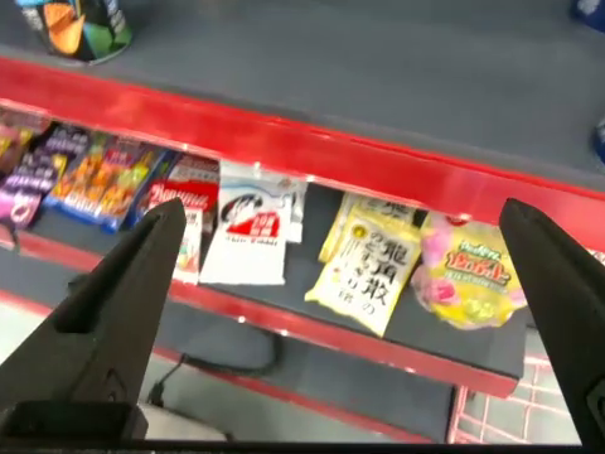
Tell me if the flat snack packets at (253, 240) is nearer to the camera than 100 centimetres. Yes
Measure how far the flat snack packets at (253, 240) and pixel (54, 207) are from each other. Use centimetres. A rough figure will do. Approximately 38 centimetres
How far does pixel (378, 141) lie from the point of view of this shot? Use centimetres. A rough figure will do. Approximately 27 centimetres
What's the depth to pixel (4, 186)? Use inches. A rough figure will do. Approximately 31 inches
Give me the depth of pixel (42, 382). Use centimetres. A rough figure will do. Approximately 7 centimetres
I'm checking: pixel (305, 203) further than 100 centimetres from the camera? No
